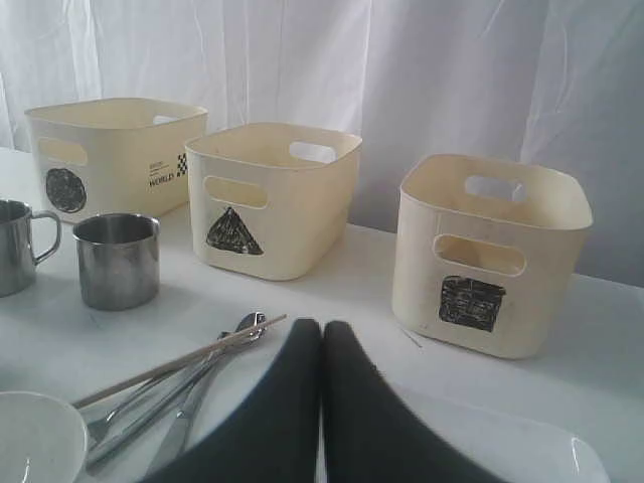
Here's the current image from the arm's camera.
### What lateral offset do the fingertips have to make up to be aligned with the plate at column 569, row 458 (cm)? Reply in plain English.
Roughly 18.7 centimetres right for the plate at column 569, row 458.

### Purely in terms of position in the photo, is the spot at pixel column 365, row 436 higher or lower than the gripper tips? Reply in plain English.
In the photo, the spot at pixel column 365, row 436 appears lower than the gripper tips.

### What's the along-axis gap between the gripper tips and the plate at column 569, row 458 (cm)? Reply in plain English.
Roughly 18.4 centimetres.

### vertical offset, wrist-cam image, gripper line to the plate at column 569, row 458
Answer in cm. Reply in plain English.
That's 22.3 centimetres down, gripper frame.

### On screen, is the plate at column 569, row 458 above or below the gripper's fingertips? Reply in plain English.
The plate at column 569, row 458 appears below the gripper's fingertips in the frame.

